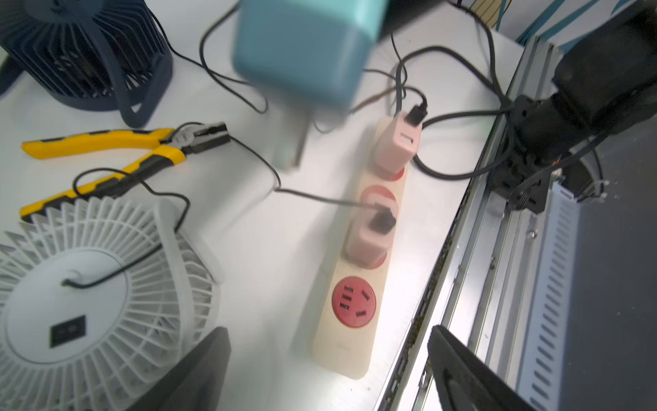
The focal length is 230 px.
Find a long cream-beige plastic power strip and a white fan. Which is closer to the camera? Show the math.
Long cream-beige plastic power strip: pixel (343, 346), depth ≈ 17.5 cm
White fan: pixel (90, 344), depth ≈ 12.4 cm
Compare the depths: 12.4 < 17.5
Answer: white fan
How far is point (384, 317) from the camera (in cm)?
21.6
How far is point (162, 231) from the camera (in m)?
0.121
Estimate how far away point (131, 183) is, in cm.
21.3
